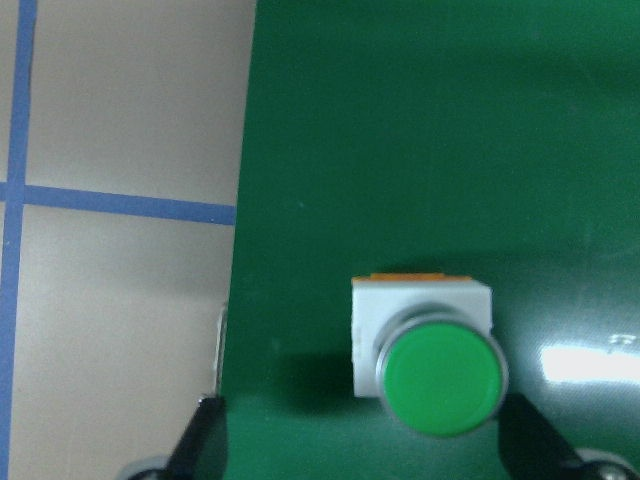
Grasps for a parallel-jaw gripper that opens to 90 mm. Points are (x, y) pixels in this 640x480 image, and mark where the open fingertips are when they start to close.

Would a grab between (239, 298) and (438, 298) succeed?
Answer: No

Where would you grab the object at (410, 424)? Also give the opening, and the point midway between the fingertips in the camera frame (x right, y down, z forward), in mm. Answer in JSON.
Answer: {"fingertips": [[319, 335], [522, 338]], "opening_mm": 64, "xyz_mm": [30, 32, 148]}

